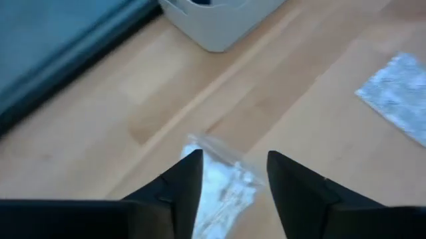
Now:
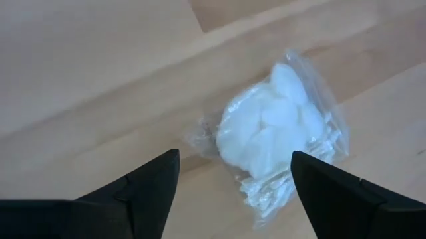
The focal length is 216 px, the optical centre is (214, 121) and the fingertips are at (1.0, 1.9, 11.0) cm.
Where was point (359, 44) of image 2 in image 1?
[248, 103]
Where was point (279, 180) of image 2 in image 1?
[208, 227]
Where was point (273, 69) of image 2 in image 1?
[182, 152]
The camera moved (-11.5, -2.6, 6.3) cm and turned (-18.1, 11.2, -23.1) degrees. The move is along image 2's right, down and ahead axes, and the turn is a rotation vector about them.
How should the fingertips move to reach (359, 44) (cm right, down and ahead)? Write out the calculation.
Same point in image 1: (248, 103)
Lens distortion: small
With the camera's turn undone = (248, 103) rotated by (18.1, -11.2, 23.1) degrees = (226, 40)
Shift in x = 226 - 359 = -133 px
Pixels from centre = 226 - 214 = 12 px
Depth = (focal length * move right - pixels from centre * move ahead) / shift = (216 * (-11.5) - 12 * 6.3) / (-133) = (-2484 - 75.6) / (-133) = -2559.6 / (-133) = 19.2 cm
Right of the camera = (x - centre x) * depth / focal length = (359 - 214) * 19.2 / 216 = 12.9 cm
Down from the camera = (y - centre y) * depth / focal length = (44 - 121) * 19.2 / 216 = -6.8 cm
From the fingertips = (right, down, depth) - fingertips = (12.9, -6.8, 19.2) - (1.0, 1.9, 11.0) = (11.9, -8.7, 8.2) cm
Between the fingers? no
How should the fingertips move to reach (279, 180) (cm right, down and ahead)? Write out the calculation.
Same point in image 1: (208, 227)
Lens distortion: small
With the camera's turn undone = (208, 227) rotated by (18.1, -11.2, 23.1) degrees = (142, 137)
Shift in x = 142 - 279 = -137 px
Pixels from centre = 142 - 214 = -72 px
Depth = (focal length * move right - pixels from centre * move ahead) / shift = (216 * (-11.5) - (-72) * 6.3) / (-137) = (-2484 - (-453.6)) / (-137) = -2030.4 / (-137) = 14.8 cm
Right of the camera = (x - centre x) * depth / focal length = (279 - 214) * 14.8 / 216 = 4.5 cm
Down from the camera = (y - centre y) * depth / focal length = (180 - 121) * 14.8 / 216 = 4.0 cm
From the fingertips = (right, down, depth) - fingertips = (4.5, 4.0, 14.8) - (1.0, 1.9, 11.0) = (3.5, 2.1, 3.8) cm
Between the fingers? no
